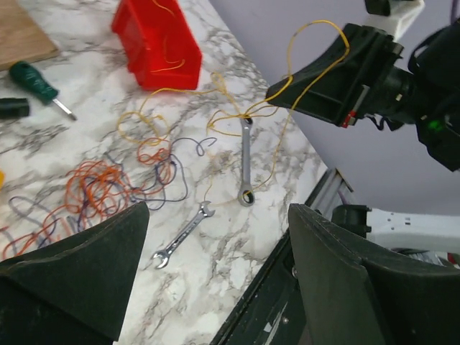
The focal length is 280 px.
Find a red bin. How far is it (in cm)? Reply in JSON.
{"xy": [163, 54], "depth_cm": 58.2}
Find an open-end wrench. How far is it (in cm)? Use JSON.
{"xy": [203, 213], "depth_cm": 49.0}
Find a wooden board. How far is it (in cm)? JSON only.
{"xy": [23, 39], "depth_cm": 40.2}
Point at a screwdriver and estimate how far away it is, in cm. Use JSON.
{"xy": [29, 79], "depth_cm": 37.0}
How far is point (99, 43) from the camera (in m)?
0.497
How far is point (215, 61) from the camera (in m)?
0.688
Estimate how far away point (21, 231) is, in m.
0.325
